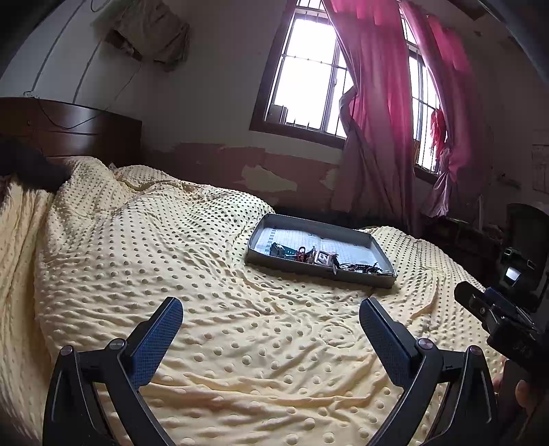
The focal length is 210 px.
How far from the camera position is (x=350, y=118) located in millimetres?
1217

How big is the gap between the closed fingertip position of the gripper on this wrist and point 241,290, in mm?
199

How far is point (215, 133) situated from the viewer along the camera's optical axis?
4.246ft

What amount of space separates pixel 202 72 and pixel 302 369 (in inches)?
69.83

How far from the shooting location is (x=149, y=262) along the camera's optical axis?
0.27 metres

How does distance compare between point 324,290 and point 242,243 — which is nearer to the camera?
point 324,290

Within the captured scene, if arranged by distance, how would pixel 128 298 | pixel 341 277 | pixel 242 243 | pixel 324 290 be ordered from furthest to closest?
1. pixel 242 243
2. pixel 341 277
3. pixel 324 290
4. pixel 128 298

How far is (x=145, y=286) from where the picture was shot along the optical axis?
230mm

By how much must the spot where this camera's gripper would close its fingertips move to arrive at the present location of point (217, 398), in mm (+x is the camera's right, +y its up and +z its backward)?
(-43, -95, -2)

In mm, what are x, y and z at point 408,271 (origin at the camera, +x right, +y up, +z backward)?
(373, -88, -484)

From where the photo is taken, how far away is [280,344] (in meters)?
0.22

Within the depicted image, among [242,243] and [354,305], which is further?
[242,243]

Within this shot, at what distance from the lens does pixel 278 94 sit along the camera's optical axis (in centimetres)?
128.8

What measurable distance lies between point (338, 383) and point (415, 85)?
206.5 cm

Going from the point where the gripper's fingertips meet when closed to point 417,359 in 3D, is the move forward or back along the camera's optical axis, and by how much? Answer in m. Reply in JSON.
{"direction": "back", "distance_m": 0.075}

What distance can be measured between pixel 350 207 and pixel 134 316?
1.32 meters

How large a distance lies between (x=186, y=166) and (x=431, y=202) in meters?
1.81

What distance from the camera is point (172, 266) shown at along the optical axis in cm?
29.1

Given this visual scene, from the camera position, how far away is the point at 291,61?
118.3 cm

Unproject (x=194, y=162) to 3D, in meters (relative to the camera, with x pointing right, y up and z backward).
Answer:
(-0.543, 0.543, -1.358)

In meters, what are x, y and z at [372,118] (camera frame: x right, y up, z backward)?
(0.683, 0.814, -1.138)

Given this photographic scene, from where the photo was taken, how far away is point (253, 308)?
285mm

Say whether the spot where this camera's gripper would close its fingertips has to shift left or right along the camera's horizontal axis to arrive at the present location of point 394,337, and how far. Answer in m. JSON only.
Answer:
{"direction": "right", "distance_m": 0.052}

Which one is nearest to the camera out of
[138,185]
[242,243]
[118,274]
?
[118,274]

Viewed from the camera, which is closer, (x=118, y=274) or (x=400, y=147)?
(x=118, y=274)

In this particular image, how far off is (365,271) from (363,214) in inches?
38.04

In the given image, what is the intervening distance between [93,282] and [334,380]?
30.6 cm
